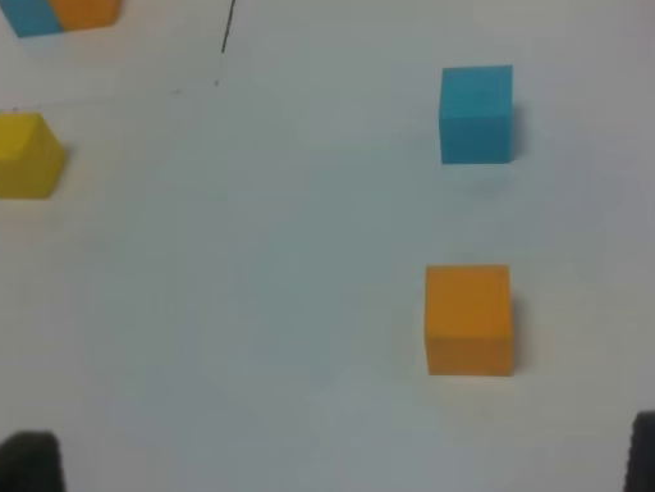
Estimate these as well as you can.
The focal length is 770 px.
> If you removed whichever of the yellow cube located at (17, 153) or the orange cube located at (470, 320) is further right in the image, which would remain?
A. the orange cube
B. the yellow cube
B
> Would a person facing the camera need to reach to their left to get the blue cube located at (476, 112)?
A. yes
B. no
A
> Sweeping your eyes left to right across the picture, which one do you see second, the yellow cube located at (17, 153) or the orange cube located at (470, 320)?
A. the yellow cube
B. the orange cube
B
